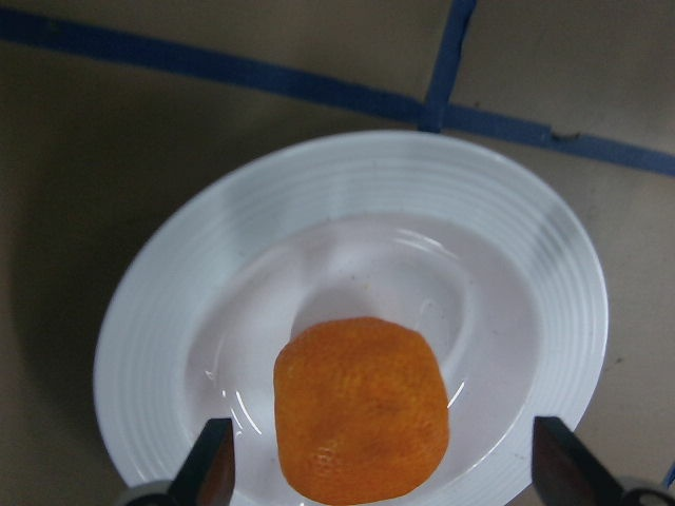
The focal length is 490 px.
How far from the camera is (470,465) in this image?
0.846 feet

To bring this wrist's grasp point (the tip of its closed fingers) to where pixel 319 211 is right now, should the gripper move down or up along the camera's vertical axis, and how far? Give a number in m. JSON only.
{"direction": "up", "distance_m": 0.073}

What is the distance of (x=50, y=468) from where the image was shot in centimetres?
24.1

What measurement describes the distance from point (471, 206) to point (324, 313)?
0.083 meters

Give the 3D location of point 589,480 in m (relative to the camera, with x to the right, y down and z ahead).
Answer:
(0.057, 0.051, 0.111)

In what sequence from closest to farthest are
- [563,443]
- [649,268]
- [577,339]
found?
[563,443], [577,339], [649,268]

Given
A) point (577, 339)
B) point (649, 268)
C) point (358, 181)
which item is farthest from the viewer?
point (649, 268)

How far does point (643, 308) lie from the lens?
0.883 feet

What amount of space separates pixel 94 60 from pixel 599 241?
0.773 ft

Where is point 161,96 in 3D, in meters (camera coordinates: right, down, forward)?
(-0.065, -0.058, 0.178)

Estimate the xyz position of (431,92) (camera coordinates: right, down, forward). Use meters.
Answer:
(0.037, -0.065, 0.196)

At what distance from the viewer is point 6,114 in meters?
0.172

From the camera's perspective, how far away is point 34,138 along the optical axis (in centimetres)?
17.7

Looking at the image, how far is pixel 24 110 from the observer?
172 mm

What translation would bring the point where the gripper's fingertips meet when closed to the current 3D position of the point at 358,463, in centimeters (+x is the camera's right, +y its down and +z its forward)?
(-0.6, 1.7, 1.5)

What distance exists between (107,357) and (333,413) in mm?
87

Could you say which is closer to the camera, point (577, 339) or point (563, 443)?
point (563, 443)

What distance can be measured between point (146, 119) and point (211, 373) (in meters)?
0.108

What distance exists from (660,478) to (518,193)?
284mm

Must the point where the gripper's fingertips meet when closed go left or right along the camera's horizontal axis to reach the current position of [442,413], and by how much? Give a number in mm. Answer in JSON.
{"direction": "right", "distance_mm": 26}

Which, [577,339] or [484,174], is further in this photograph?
[577,339]

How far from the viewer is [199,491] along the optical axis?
0.112 metres

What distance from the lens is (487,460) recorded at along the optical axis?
25.7 cm

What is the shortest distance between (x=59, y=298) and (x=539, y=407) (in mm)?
228

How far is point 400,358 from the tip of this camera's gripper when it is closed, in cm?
3.1

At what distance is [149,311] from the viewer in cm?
18.0

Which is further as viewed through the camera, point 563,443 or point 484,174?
point 484,174
